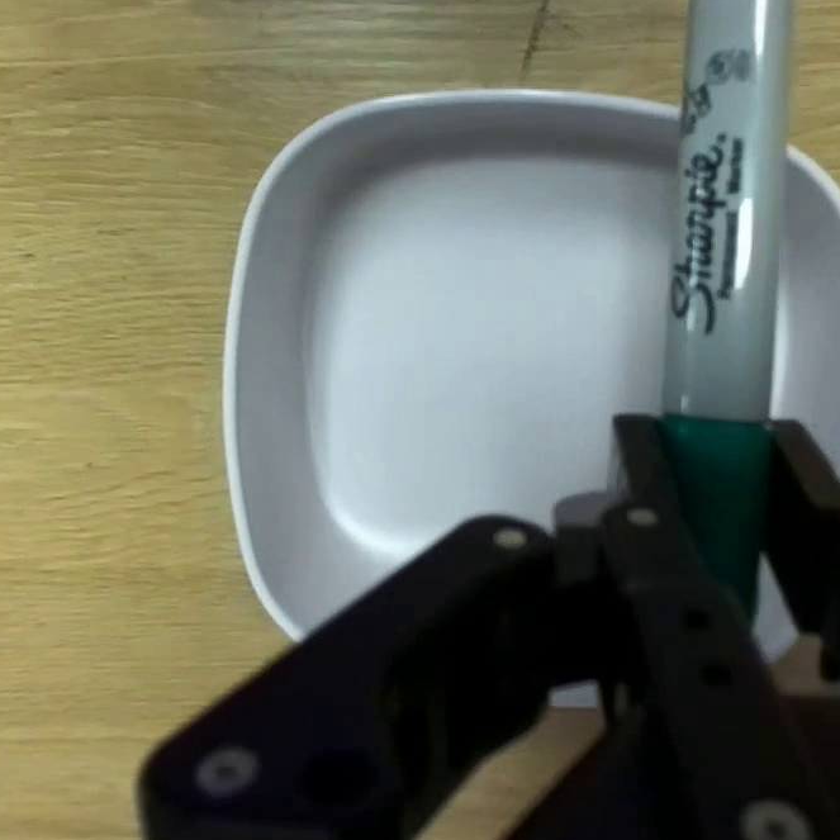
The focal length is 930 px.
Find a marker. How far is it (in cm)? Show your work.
Pixel: (738, 38)
Edge pixels: (672, 271), (778, 276)
Span in pixels = √((778 - 672)² + (276 - 271)²) = 106 px
True span ≈ 1.8 cm
Depth = focal length × true span / span in pixels = 930 × 1.8 / 106 = 15.8 cm
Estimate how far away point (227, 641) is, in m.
0.35
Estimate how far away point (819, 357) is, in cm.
27.8
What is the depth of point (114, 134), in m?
0.30
